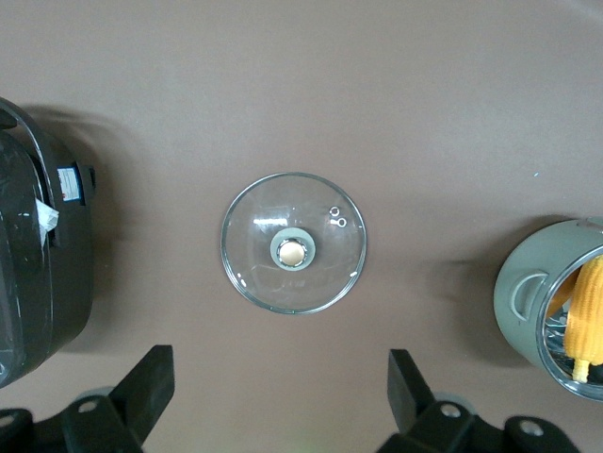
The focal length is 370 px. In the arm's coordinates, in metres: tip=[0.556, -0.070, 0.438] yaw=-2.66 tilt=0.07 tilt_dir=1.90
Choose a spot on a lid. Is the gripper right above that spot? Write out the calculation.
Lid: pixel (292, 242)
Going straight down, the gripper lands at: (300, 228)
Offset right in the image ≈ -0.013 m
Offset up in the image ≈ -0.017 m
Image right, in the arm's axes = (cos(yaw), sin(yaw)) = (cos(-2.66), sin(-2.66)) = (-0.886, -0.463)
Image up, in the arm's axes = (-sin(yaw), cos(yaw)) = (0.463, -0.886)
Move = offset right × image right + offset up × image up = -0.013 × (-0.886, -0.463) + (-0.017) × (0.463, -0.886) = (0.004, 0.021) m
New position = tip + move = (0.556, -0.070) + (0.004, 0.021) = (0.560, -0.049) m
Length of the move = √(0.004² + 0.021²) = 0.021 m
Lined up (within 0.02 m)? 0.021 ≥ 0.02, so no
